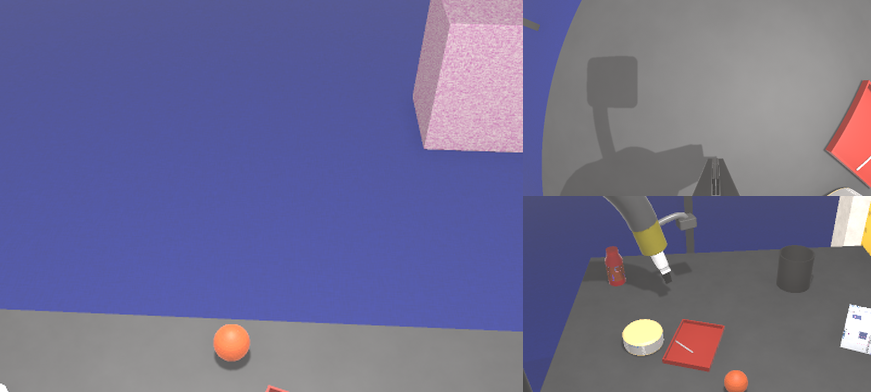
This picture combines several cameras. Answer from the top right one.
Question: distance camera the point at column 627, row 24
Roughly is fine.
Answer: 171 millimeters

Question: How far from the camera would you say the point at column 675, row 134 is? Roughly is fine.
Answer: 172 millimeters

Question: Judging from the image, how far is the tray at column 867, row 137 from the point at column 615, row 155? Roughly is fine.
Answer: 296 millimeters

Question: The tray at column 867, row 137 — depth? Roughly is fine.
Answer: 158 millimeters

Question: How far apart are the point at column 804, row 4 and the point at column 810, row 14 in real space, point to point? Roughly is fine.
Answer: 13 millimeters

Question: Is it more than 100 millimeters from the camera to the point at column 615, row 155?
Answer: yes

